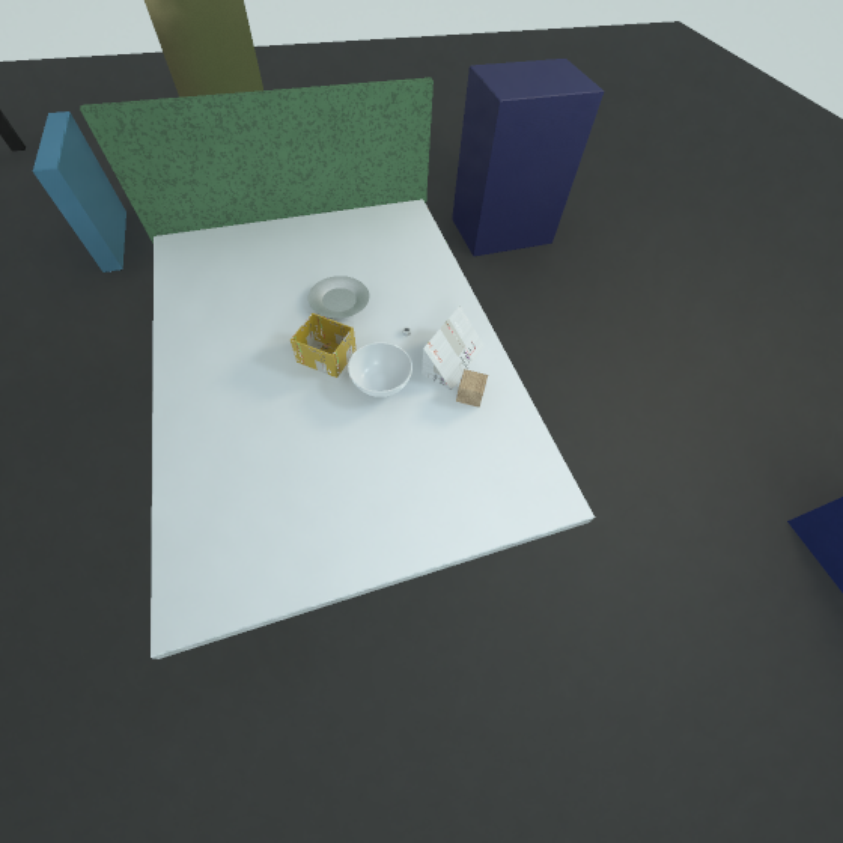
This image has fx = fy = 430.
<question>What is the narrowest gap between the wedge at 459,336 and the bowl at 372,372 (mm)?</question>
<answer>24</answer>
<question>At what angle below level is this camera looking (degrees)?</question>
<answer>58</answer>
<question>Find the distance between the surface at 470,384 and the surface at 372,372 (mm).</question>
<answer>214</answer>
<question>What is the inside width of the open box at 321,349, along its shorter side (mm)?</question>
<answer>80</answer>
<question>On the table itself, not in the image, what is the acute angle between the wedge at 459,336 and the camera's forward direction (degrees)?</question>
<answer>28</answer>
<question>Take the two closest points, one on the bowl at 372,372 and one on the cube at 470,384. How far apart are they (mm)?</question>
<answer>98</answer>
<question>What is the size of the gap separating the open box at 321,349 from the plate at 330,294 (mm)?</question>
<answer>49</answer>
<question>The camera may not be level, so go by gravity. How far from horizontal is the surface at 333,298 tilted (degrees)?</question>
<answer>1</answer>
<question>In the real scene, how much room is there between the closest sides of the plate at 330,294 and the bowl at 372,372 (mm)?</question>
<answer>134</answer>
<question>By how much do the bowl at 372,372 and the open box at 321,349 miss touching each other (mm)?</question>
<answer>24</answer>
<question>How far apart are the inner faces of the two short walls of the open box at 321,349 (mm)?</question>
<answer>93</answer>
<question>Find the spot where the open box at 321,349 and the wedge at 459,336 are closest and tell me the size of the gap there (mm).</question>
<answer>158</answer>
